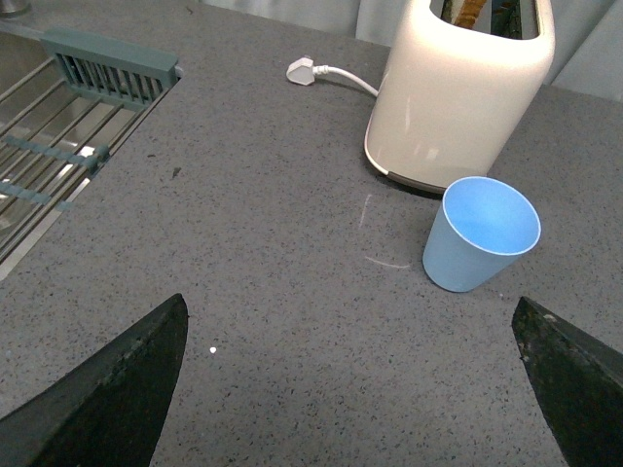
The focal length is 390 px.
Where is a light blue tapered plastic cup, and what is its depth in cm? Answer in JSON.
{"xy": [488, 224], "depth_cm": 34.8}
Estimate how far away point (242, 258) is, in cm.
35.2
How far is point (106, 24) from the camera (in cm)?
58.1
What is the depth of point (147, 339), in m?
0.080
